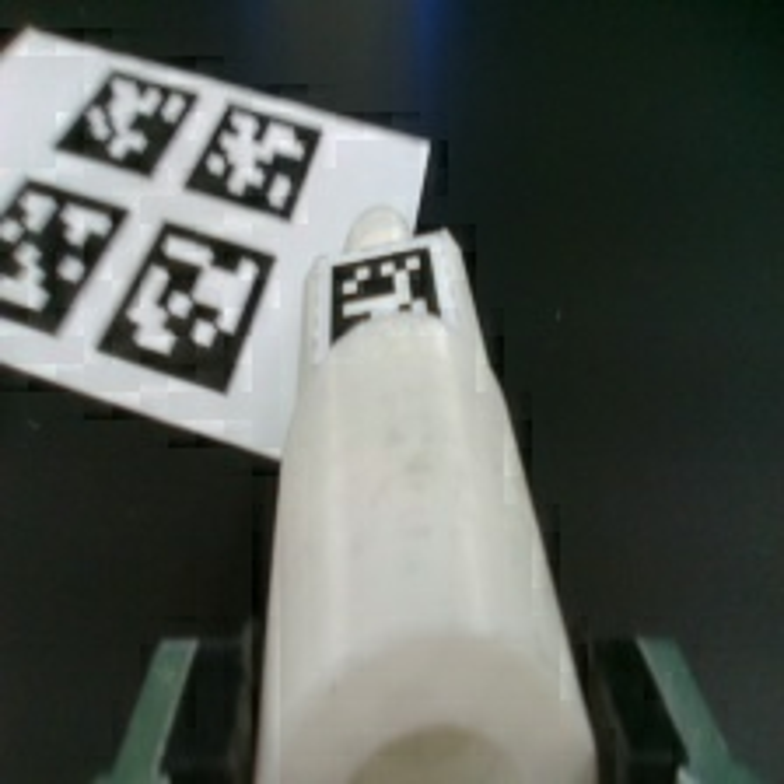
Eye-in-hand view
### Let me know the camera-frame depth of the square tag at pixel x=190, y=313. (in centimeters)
Approximately 17.5 cm

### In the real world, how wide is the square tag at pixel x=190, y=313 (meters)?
Approximately 0.039 m

